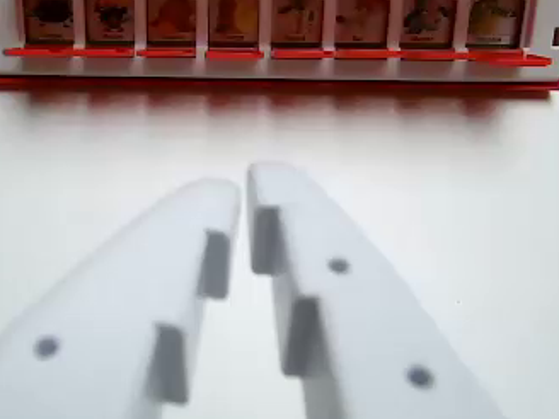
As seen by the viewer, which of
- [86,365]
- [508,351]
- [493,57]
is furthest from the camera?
[493,57]

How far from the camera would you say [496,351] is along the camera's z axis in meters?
0.259

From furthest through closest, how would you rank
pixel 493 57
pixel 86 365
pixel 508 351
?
pixel 493 57 > pixel 508 351 > pixel 86 365

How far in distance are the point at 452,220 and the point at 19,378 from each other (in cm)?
24.3

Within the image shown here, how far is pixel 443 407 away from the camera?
64mm

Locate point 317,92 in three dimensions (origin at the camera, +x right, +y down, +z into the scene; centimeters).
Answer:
(2.0, -6.0, 30.3)

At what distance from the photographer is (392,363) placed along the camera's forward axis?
2.68 inches

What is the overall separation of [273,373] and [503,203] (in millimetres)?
129

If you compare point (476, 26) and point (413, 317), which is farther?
point (476, 26)

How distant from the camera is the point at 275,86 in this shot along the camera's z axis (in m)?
0.303

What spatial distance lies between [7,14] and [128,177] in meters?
0.103

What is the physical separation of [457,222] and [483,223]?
0.011 metres

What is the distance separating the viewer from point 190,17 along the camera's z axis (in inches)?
11.16

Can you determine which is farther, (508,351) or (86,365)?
(508,351)

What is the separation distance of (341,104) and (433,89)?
1.86 inches

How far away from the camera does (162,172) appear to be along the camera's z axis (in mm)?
277

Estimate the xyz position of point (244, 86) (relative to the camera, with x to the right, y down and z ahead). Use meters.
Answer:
(-0.017, -0.064, 0.302)

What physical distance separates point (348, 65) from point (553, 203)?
108 millimetres

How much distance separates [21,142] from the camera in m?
0.275

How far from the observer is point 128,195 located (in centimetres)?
27.0

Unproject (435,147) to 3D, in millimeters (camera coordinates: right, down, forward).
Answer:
(73, -31, 296)

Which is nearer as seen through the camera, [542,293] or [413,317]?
[413,317]

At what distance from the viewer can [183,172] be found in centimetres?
27.8
